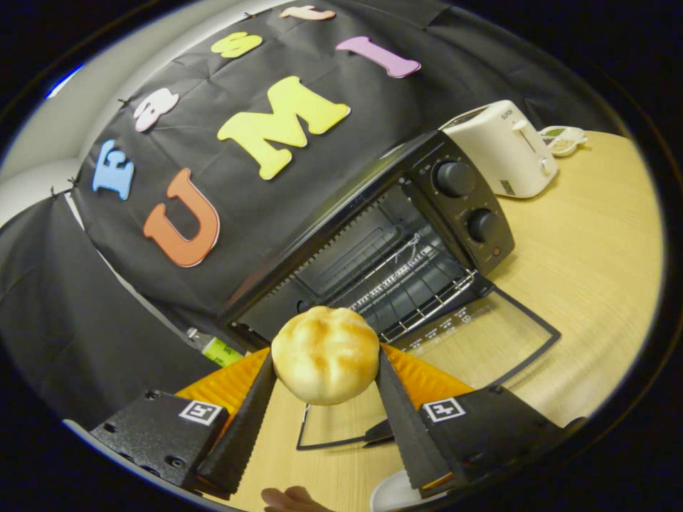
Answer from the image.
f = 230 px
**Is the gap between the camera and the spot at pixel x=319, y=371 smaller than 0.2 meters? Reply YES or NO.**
YES

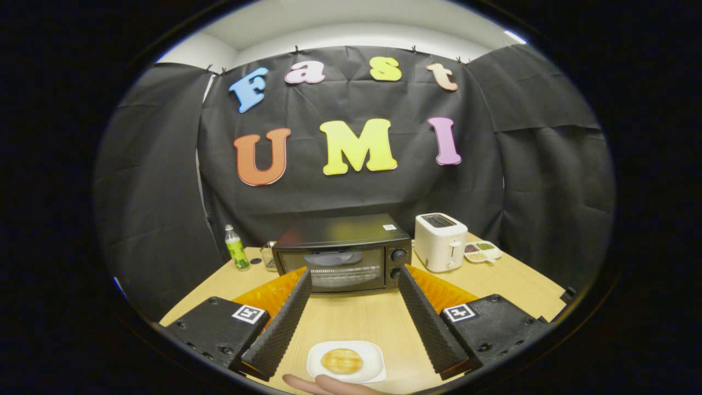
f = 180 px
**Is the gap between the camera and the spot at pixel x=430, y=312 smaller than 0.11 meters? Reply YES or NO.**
YES

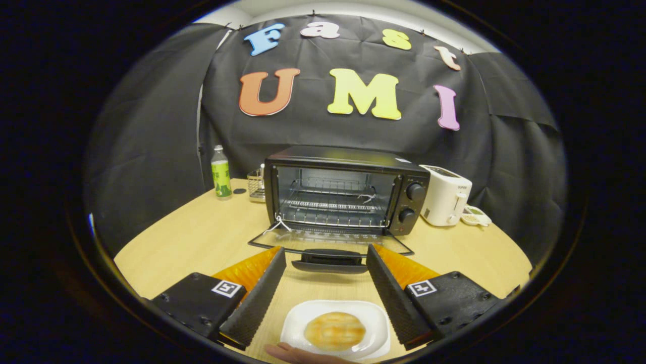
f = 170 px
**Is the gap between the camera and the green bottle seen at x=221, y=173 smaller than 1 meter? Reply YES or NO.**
YES

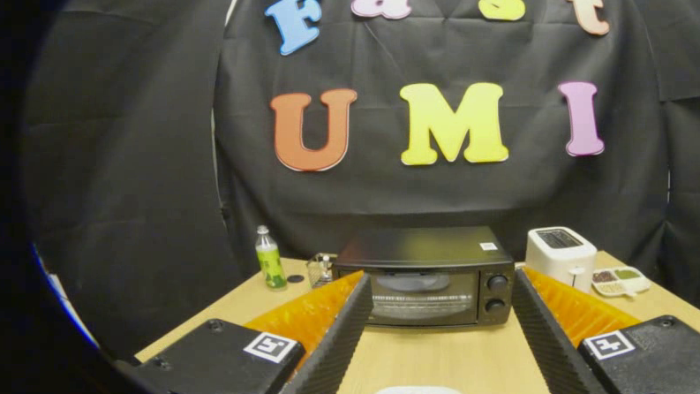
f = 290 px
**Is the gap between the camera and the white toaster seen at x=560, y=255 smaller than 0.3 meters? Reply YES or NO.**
NO

